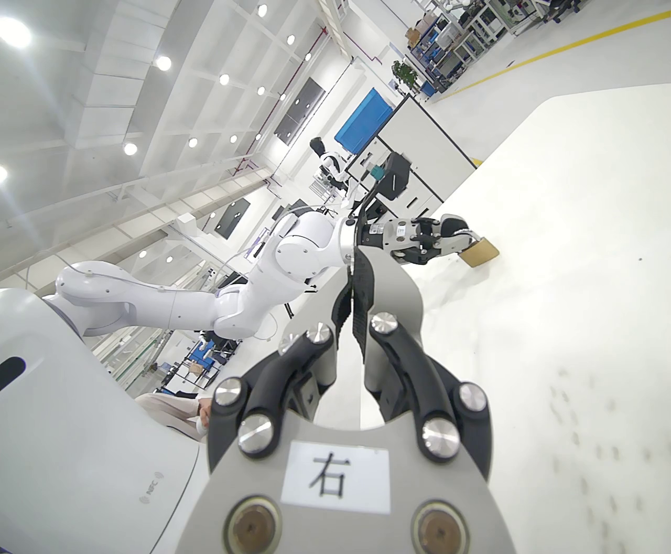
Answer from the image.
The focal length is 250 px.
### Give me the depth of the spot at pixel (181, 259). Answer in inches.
Approx. 221.7 in.

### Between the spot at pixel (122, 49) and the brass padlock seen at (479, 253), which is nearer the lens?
The brass padlock seen at (479, 253).

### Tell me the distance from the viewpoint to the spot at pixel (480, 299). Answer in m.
Approx. 0.327 m.

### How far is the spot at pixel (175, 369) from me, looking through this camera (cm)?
Approx. 433.0 cm.

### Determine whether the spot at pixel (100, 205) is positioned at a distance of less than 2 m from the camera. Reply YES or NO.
NO.

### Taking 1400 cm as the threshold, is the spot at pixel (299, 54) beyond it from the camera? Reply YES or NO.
NO.

